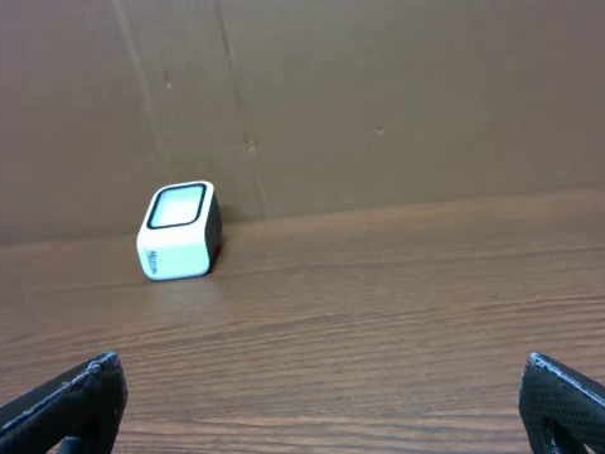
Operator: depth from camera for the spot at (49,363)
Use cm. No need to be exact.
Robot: ~42 centimeters.
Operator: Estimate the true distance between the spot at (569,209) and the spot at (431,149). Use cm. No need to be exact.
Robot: ~20 centimeters.
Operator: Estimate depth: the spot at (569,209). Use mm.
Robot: ~515 millimeters.
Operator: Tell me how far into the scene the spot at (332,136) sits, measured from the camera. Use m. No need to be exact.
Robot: ~0.59 meters.
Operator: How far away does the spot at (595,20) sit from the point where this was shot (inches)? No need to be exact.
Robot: ~19 inches.
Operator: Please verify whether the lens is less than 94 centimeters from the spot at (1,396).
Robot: Yes.
